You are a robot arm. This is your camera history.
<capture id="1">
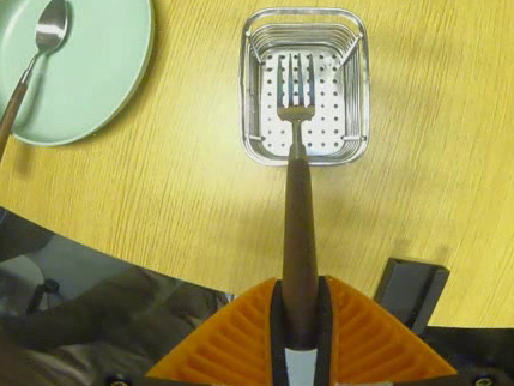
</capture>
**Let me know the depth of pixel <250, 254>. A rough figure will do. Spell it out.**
thirty-four centimetres

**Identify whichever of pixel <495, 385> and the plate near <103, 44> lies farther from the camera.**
the plate near <103, 44>

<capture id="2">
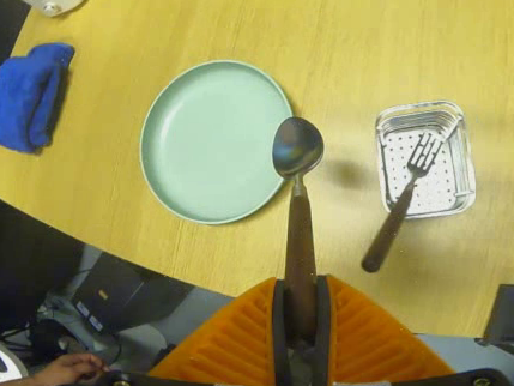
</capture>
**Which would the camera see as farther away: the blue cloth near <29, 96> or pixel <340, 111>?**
the blue cloth near <29, 96>

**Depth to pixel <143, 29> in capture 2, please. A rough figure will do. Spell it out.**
fifty-five centimetres

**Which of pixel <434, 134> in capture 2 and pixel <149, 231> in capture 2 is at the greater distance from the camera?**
pixel <149, 231> in capture 2

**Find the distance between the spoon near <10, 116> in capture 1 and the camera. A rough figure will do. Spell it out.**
thirty-one centimetres

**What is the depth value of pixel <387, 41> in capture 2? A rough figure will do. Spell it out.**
forty centimetres

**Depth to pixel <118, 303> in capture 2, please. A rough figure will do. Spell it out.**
one hundred four centimetres

